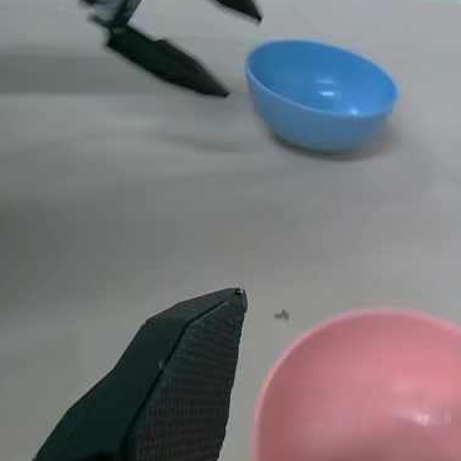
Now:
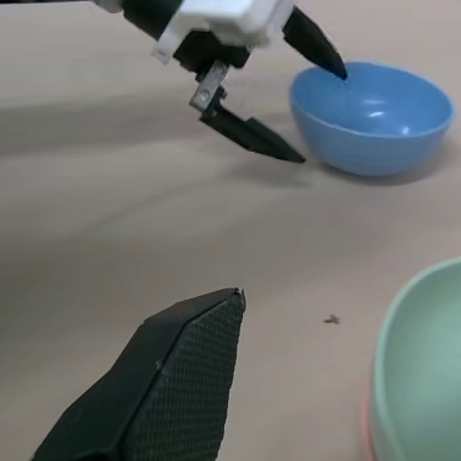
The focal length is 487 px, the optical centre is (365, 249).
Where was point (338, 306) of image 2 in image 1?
[286, 301]
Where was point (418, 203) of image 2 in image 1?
[389, 212]
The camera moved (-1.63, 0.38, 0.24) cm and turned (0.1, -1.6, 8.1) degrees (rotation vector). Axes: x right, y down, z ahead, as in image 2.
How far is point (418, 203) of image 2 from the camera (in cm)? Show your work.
Same point in image 1: (389, 212)
Lens distortion: small
With the camera's turn undone = (389, 212) rotated by (-0.1, 1.6, -8.1) degrees = (397, 209)
Disparity in x = 397 - 418 = -21 px
Pixels from centre = 397 - 365 = 32 px
Depth = (focal length * move right - pixels from centre * move ahead) / disparity = (487 * (-1.63) - 32 * 0.24) / (-21) = (-793.81 - 7.68) / (-21) = -801.49 / (-21) = 38.2 cm
